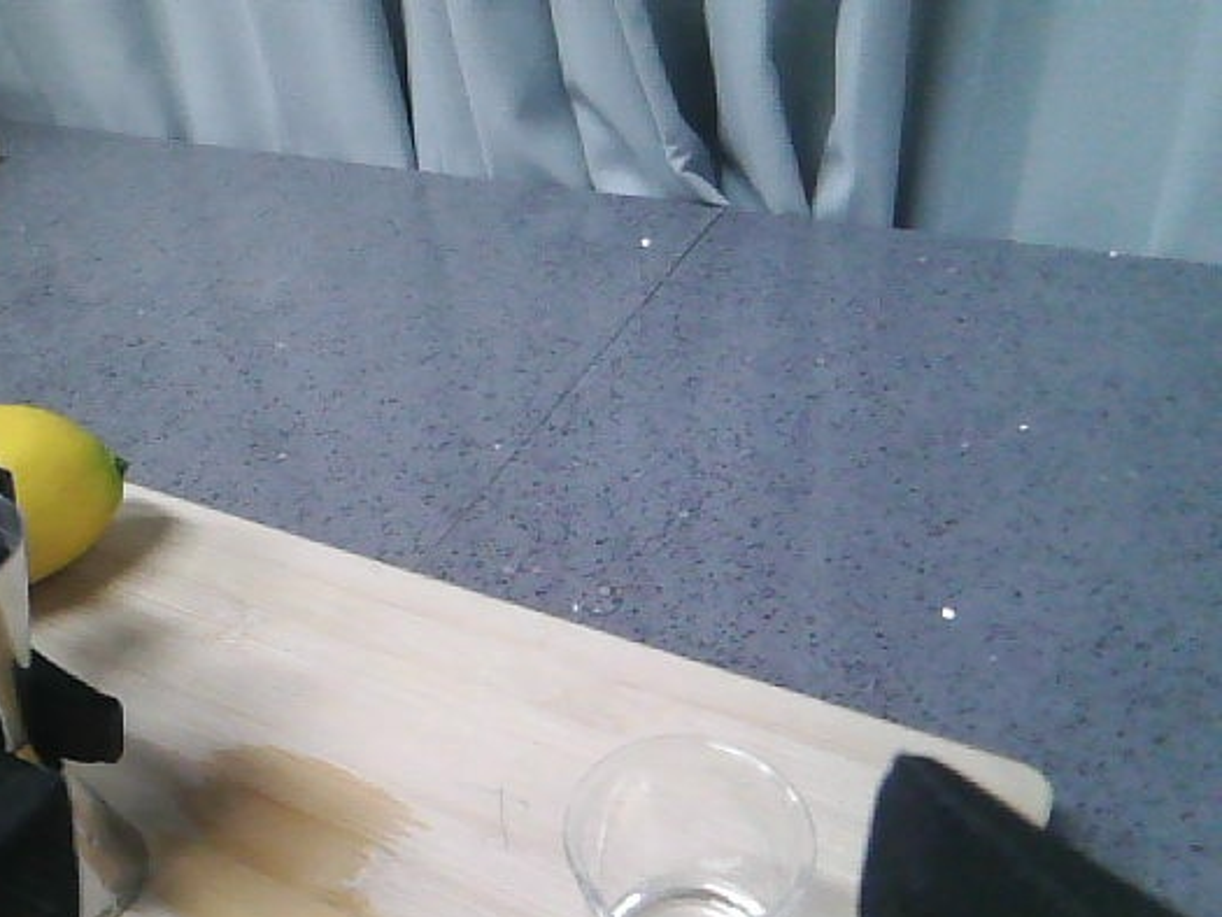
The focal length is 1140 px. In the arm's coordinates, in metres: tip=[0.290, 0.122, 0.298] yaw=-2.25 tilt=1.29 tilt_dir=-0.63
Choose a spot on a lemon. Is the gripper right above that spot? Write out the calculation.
Lemon: pixel (66, 471)
Where the gripper would land: below the image
Offset right in the image ~ -0.154 m
Offset up in the image ~ 0.248 m
Image right, in the arm's axes = (cos(yaw), sin(yaw)) = (cos(-2.25), sin(-2.25)) = (-0.628, -0.778)
Image up, in the arm's axes = (-sin(yaw), cos(yaw)) = (0.778, -0.628)
Move = offset right * image right + offset up * image up = -0.154 * (-0.628, -0.778) + 0.248 * (0.778, -0.628) = (0.290, -0.036) m
New position = tip + move = (0.290, 0.122) + (0.290, -0.036) = (0.580, 0.086) m
Distance to move = sqrt(0.290**2 + (-0.036)**2) = 0.292 m
Lined up (within 0.02 m)? 0.292 >= 0.02, so no
